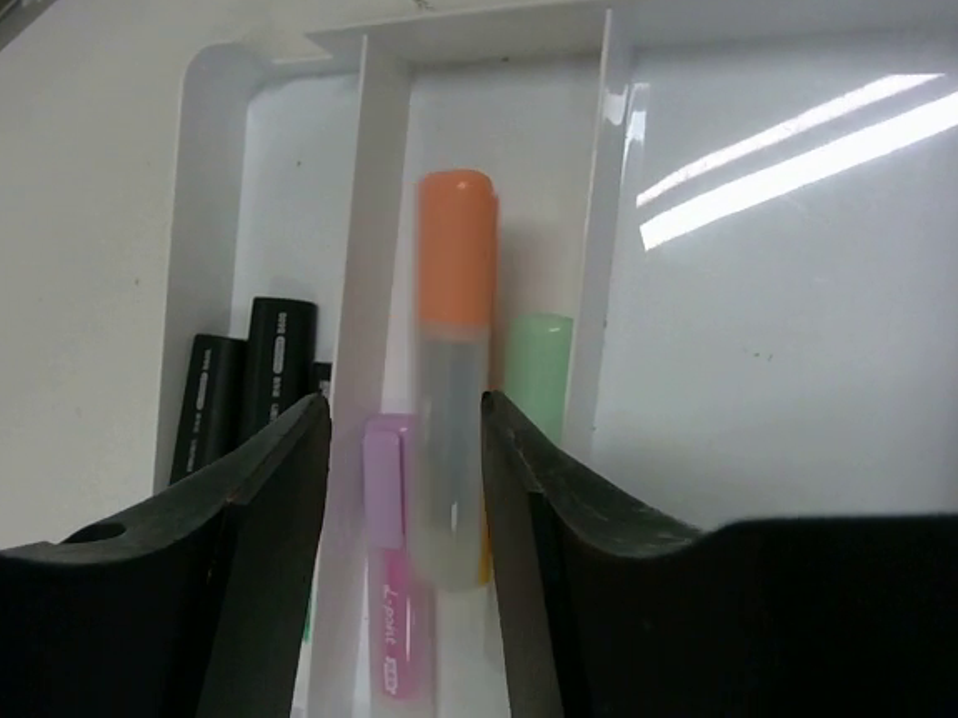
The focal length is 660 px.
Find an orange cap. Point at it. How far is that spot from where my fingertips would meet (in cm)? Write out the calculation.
Where the fingertips would meet: pixel (405, 408), depth: about 14.9 cm
Orange cap: pixel (455, 200), depth: about 19.4 cm
Ahead = object depth - fingertip depth = 19.4 - 14.9 = 4.5 cm
Right of the fingertips: about 1.3 cm
Down from the fingertips: about -5.5 cm
Distance = sqrt(ahead^2 + right^2 + down^2) = sqrt(4.5^2 + 1.3^2 + (-5.5)^2) = 7.2 cm
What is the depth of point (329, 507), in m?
0.231
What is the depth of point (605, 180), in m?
0.198
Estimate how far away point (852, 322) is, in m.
0.179
